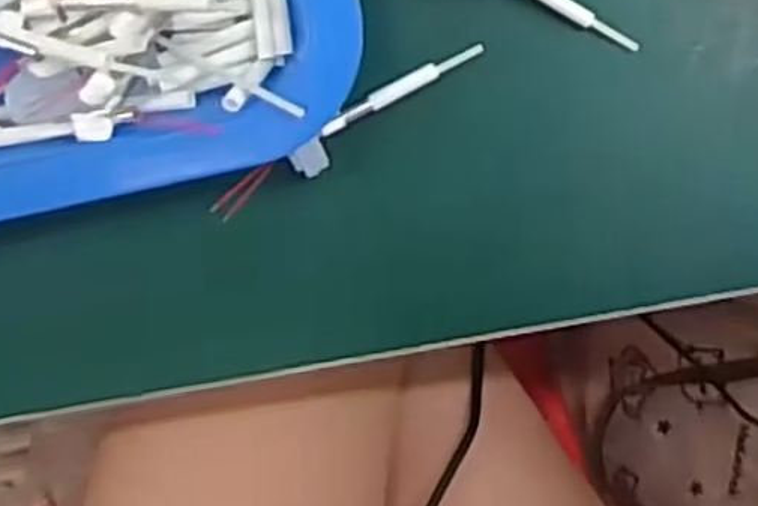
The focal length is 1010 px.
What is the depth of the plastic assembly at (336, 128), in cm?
29.0
